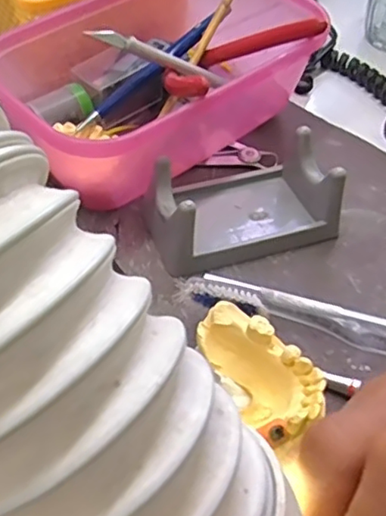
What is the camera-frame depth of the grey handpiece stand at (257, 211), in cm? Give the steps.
Edges: (145, 222), (345, 175)
Actual size across the line of sight ≈ 10.9 cm
Size in pixels = √((345 - 145)² + (222 - 175)²) = 205 px
Focal length ≈ 600 px
Depth = focal length × actual size / size in pixels = 600 × 10.9 / 205 = 31.9 cm
